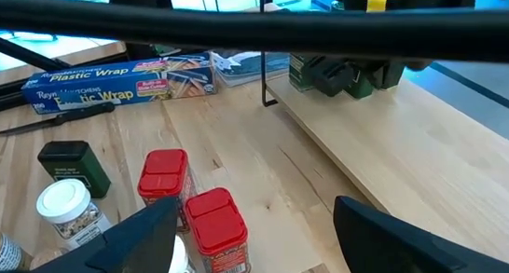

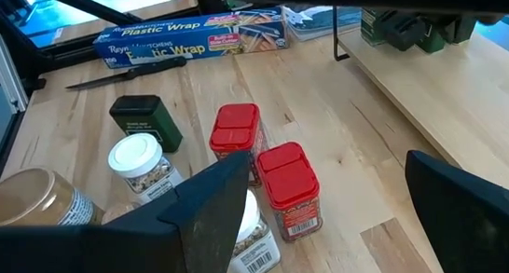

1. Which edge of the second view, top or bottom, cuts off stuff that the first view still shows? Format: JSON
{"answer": "top"}
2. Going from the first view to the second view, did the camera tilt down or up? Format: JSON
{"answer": "down"}
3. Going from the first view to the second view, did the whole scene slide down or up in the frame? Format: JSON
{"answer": "up"}
